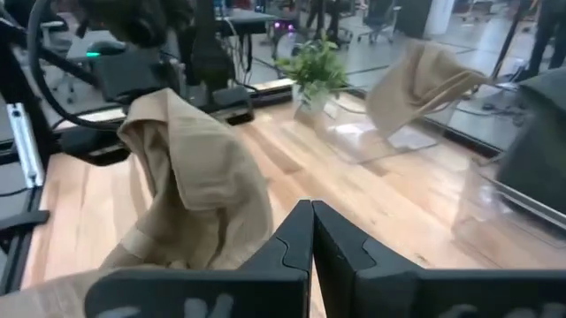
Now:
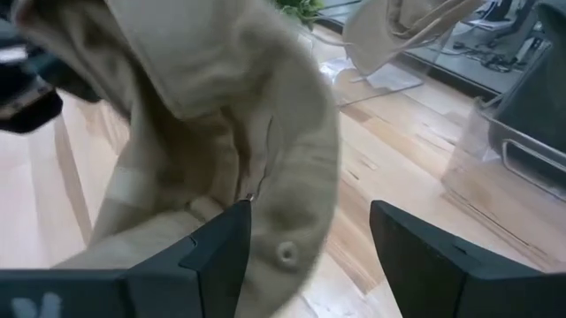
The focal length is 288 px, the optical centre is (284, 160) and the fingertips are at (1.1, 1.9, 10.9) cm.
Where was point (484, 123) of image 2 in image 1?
[481, 179]
